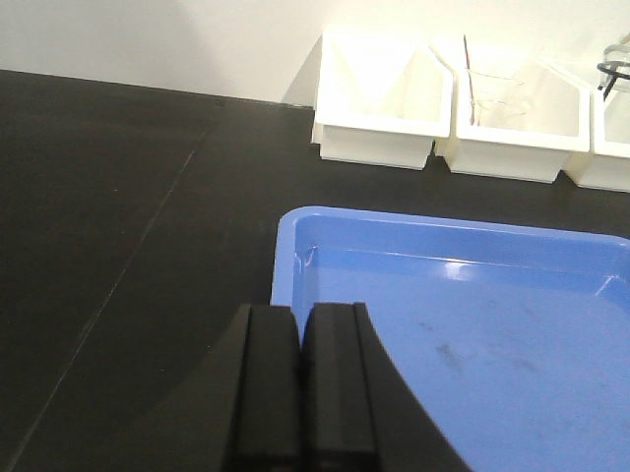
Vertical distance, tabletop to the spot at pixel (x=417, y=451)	19.8 centimetres
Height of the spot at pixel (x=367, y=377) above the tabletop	19.2 centimetres
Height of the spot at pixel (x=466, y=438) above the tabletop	0.0 centimetres
